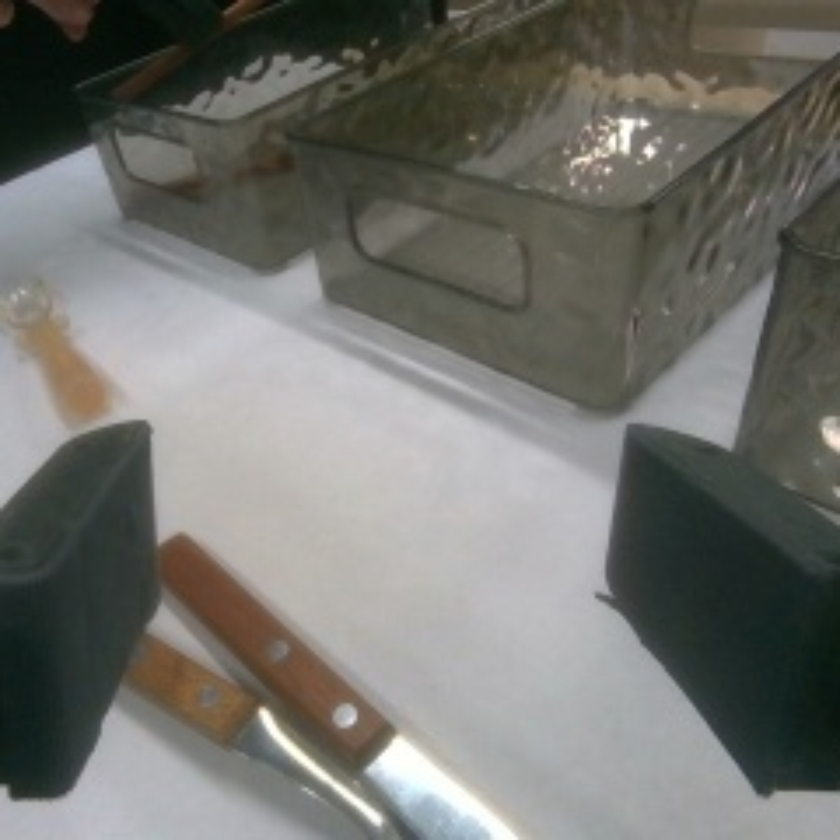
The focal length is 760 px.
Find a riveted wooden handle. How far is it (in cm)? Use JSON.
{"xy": [337, 715], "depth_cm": 17.7}
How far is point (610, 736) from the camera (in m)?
0.18
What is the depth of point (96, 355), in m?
0.35
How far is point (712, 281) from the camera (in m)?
0.26
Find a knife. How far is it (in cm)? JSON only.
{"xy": [400, 775], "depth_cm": 16.8}
